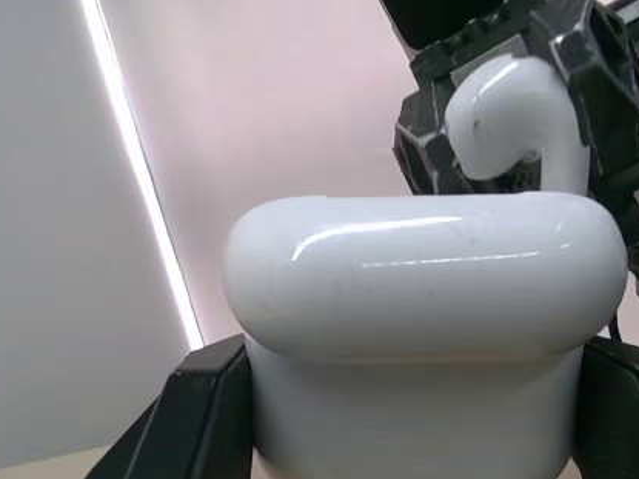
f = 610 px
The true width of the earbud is 2.8 cm.
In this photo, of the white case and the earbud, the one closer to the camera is the white case.
